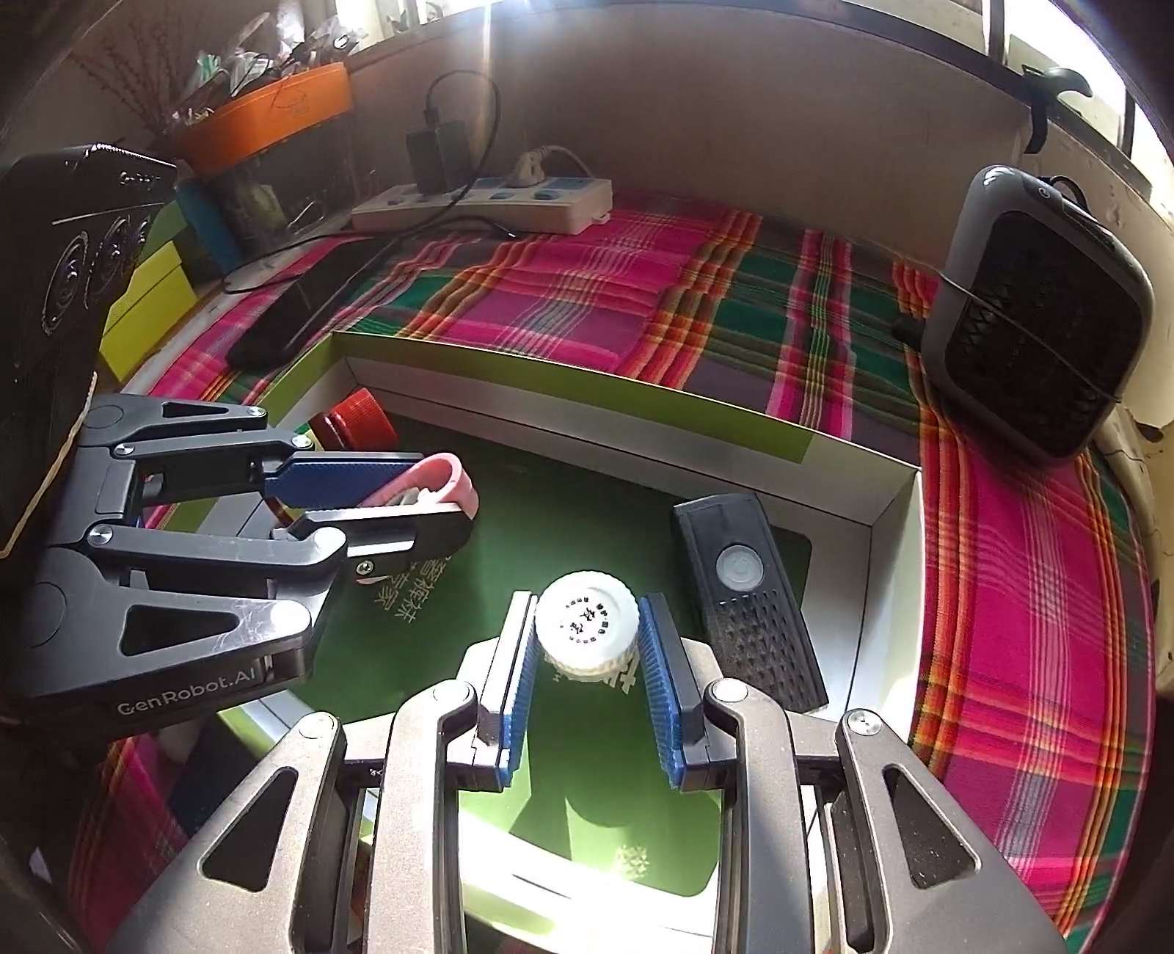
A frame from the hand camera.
Q1. Which one is deeper in the image, the red cap or the small white round bottle? Answer in a sentence.
A1. The red cap sits farther back.

Q2. Which is farther out, the shallow green-lined box or the dark phone? Tell me briefly.
A2. The dark phone, by depth.

Q3. Depth reading at the white power strip? Tell me briefly.
A3. Depth: 29.1cm.

Q4. Does the small white round bottle fit in 1cm of space side to side? Yes or no?
A4. no

